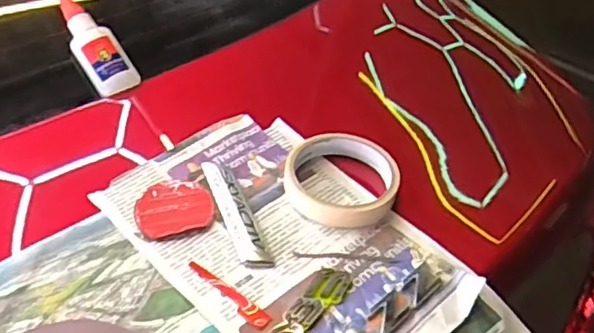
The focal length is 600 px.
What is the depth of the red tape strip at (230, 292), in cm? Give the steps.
Edges: (188, 264), (267, 325)
Physical size ≈ 6.6 cm
Apparent size = √((267 - 188)² + (325 - 264)²) = 100 px
Distance = focal length · physical size / apparent size = 600 · 6.6 / 100 = 39.6 cm
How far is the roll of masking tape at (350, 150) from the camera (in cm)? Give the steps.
Edges: (283, 180), (400, 180)
Physical size ≈ 9.2 cm
Apparent size = 400 - 283 = 117 px
Distance = focal length · physical size / apparent size = 600 · 9.2 / 117 = 47.2 cm
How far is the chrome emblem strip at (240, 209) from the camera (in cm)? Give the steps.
Edges: (213, 162), (259, 267)
Physical size ≈ 8.6 cm
Apparent size = √((259 - 213)² + (267 - 162)²) = 115 px
Distance = focal length · physical size / apparent size = 600 · 8.6 / 115 = 44.9 cm
